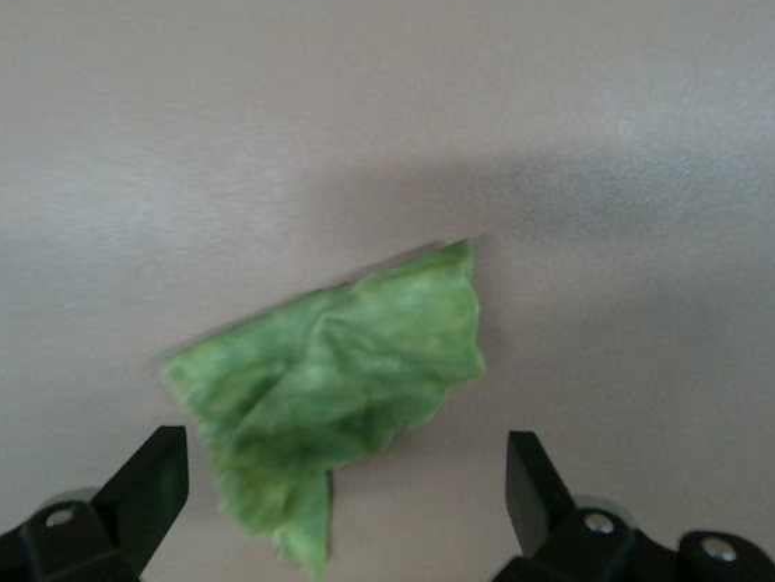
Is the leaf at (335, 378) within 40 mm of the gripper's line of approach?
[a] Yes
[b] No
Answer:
a
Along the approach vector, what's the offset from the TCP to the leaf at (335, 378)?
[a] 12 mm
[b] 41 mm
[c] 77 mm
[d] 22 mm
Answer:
d
